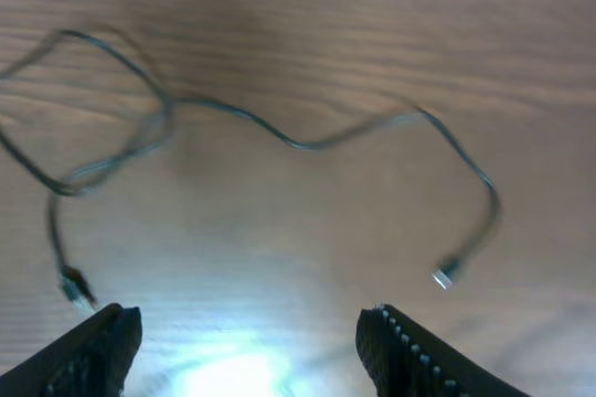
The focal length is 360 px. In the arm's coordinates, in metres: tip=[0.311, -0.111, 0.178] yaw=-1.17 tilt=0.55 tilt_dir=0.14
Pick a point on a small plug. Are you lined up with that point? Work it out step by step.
Small plug: pixel (445, 274)
Spot straight below the gripper: (212, 259)
Gap right in the picture ~ 0.198 m
Gap up in the picture ~ -0.014 m
Picture right, in the arm's axes = (cos(yaw), sin(yaw)) = (cos(-1.17), sin(-1.17)) = (0.390, -0.921)
Picture up, in the arm's axes = (-sin(yaw), cos(yaw)) = (0.921, 0.390)
Move = gap right * picture right + gap up * picture up = 0.198 * (0.390, -0.921) + (-0.014) * (0.921, 0.390) = (0.064, -0.188) m
Goal = tip + move = (0.311, -0.111) + (0.064, -0.188) = (0.375, -0.299) m
Length of the move = sqrt(0.064**2 + (-0.188)**2) = 0.199 m
Lined up (within 0.02 m)? 0.199 >= 0.02, so no
